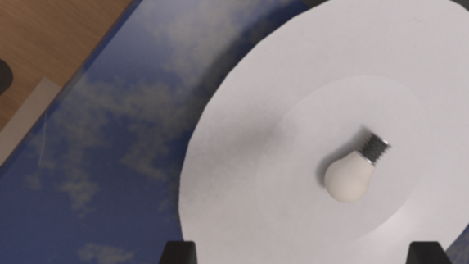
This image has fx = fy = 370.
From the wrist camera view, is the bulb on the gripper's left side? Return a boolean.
False
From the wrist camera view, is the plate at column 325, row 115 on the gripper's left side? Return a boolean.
False
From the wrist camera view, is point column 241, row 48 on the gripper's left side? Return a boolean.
True
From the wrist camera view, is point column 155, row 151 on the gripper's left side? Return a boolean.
True
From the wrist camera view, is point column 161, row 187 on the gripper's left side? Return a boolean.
True
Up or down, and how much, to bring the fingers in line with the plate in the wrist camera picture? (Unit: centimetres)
Up by 1.0 centimeters
